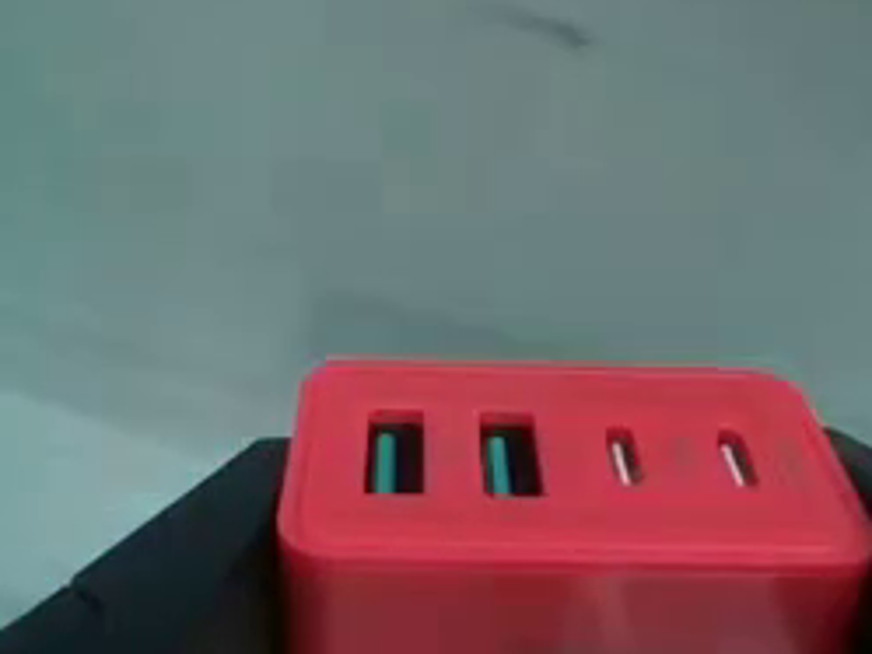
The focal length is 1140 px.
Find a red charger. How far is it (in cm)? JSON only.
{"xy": [583, 533], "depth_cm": 8.1}
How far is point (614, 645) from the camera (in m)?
0.08
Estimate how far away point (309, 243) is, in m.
0.14
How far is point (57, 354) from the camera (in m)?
0.14
